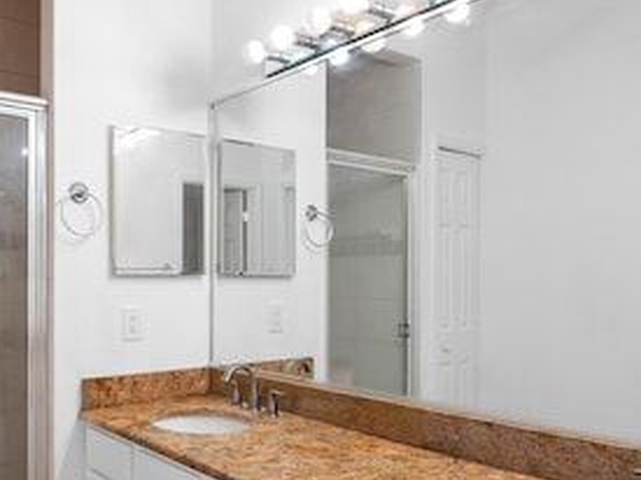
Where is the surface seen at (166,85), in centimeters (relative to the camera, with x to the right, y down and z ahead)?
(-61, -60, 255)

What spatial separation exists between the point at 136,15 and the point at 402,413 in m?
1.74

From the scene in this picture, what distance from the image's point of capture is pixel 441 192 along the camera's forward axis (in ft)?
6.11

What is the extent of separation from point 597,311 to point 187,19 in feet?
6.17

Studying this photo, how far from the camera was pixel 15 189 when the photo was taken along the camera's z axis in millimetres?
2193

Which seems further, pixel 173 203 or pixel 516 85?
pixel 173 203

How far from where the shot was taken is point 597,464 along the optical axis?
1490mm

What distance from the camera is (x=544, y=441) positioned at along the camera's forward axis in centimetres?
158

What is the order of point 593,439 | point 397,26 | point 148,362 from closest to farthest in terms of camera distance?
point 593,439, point 397,26, point 148,362

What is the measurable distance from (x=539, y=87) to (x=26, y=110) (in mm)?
1624

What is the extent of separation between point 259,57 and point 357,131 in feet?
1.54

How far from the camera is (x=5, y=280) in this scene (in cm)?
218

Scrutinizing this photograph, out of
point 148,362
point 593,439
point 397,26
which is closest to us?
point 593,439

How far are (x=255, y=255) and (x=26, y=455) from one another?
110 cm

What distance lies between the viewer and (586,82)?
1635 mm

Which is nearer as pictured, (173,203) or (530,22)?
(530,22)

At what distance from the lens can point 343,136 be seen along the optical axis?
2.20 metres

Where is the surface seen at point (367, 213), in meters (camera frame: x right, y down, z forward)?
(0.13, -0.08, 2.09)

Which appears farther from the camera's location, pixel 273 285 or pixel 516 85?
pixel 273 285

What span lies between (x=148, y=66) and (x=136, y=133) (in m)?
0.27

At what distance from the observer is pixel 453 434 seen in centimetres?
176

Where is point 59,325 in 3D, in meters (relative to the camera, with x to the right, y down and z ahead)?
(-0.91, 0.30, 2.18)

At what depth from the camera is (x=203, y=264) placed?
102 inches
